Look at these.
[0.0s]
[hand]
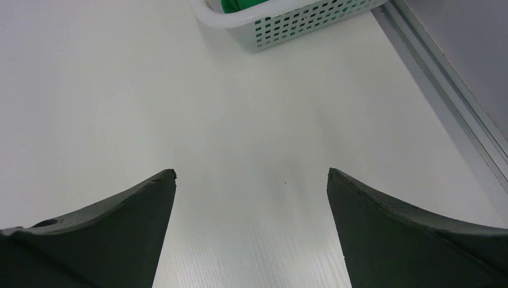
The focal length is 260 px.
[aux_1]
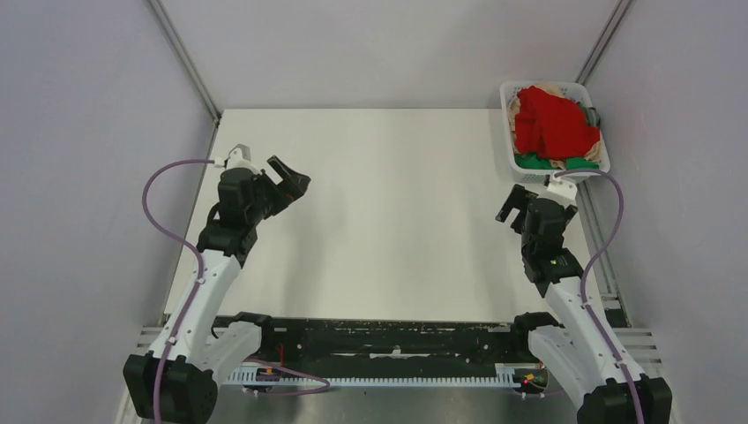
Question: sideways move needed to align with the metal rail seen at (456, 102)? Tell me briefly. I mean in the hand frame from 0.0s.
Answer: Close to 23.0 centimeters to the right.

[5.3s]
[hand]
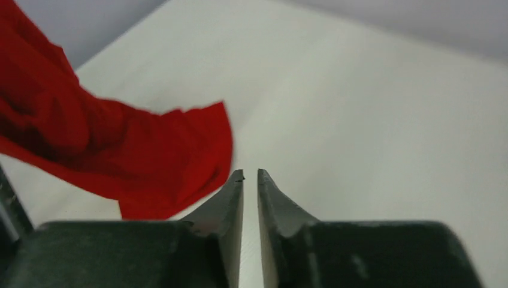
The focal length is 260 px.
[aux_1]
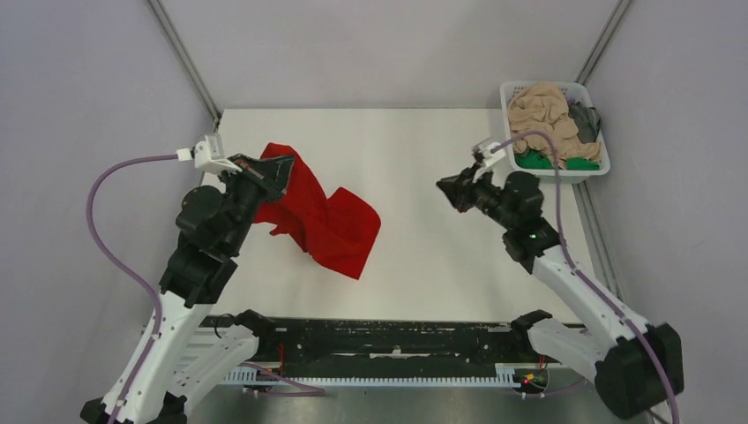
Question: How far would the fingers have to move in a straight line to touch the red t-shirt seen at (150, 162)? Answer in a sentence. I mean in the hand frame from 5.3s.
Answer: Distance is 34.7 centimeters.

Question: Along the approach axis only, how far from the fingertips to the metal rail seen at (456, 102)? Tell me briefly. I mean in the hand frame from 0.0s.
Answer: 13.8 centimeters ahead.

